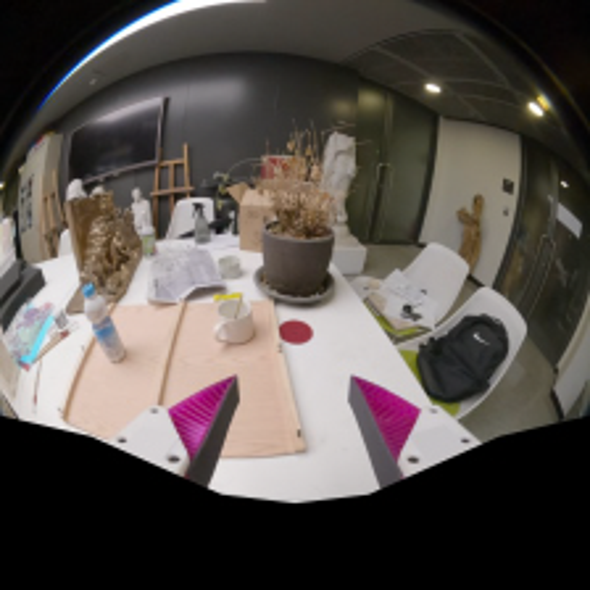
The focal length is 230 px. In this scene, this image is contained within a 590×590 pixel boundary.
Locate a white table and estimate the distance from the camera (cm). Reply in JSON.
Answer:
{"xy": [317, 370], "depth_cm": 50.3}

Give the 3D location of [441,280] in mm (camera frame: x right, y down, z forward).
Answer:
(887, -81, 1209)

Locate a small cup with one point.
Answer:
(235, 320)

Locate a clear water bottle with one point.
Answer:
(106, 330)

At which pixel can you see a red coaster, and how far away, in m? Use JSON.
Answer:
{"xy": [296, 333], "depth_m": 0.601}

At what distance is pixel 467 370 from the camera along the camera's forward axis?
2.253 ft

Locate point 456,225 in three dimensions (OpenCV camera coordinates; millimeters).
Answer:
(2630, -1124, 2960)

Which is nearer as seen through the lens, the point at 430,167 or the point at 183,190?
the point at 183,190

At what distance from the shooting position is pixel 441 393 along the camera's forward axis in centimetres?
71.7

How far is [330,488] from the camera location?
0.273 meters

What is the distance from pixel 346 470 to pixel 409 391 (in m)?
0.246

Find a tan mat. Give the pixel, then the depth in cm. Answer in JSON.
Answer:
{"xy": [190, 356], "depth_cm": 48.9}

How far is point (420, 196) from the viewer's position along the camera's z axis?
3293mm

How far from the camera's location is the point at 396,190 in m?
3.134

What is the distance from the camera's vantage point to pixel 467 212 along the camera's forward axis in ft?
8.544

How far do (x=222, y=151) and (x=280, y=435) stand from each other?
2.655 m

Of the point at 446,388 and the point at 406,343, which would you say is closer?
the point at 446,388

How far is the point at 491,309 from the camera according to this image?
2.630ft

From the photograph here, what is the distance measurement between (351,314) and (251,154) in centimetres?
234.0

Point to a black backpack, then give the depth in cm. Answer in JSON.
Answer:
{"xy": [470, 359], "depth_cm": 69.4}

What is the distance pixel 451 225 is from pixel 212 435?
4.159 metres

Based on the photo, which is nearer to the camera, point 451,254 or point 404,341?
point 404,341

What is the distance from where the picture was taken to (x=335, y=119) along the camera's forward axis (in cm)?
220.4
